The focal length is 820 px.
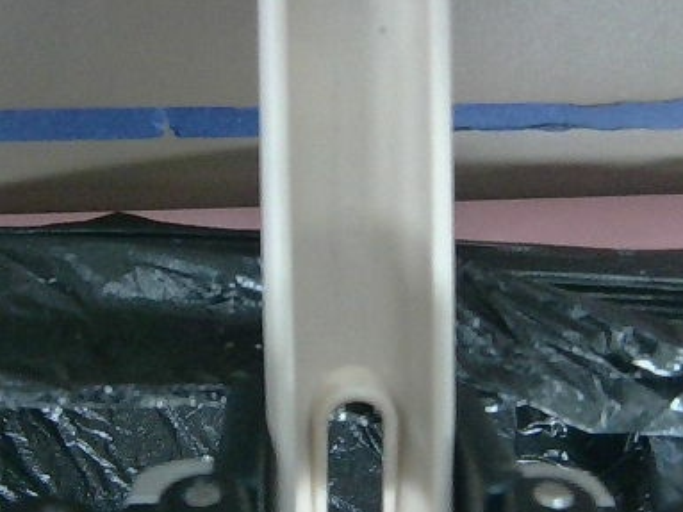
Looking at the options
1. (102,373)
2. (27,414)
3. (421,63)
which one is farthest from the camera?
(27,414)

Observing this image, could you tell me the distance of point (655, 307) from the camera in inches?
7.44

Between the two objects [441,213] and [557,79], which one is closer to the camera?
[441,213]

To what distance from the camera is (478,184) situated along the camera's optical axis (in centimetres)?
25.5

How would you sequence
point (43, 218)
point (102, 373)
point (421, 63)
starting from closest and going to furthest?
point (421, 63) → point (102, 373) → point (43, 218)

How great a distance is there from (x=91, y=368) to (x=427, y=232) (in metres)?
0.079

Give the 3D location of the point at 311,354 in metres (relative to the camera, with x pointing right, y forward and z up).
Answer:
(-0.005, 0.141, -0.017)

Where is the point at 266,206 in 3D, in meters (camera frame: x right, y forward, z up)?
(-0.013, 0.139, 0.008)

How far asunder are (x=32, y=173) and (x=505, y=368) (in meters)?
0.144

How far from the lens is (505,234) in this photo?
22.0 cm

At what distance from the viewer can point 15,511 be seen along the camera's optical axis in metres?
0.101

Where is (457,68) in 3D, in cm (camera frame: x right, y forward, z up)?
(3.4, 24.1, 5.5)

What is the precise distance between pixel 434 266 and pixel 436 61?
0.111 feet

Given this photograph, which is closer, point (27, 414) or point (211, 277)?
point (211, 277)

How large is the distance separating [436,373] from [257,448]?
3.3cm

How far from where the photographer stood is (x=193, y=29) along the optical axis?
226 mm

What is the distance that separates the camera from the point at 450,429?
0.137m

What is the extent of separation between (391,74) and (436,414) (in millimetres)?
57

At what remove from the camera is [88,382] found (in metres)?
0.168

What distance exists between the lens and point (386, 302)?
0.140m

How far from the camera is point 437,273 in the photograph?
13.9cm

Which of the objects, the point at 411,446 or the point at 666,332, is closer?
the point at 411,446

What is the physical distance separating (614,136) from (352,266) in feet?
0.484
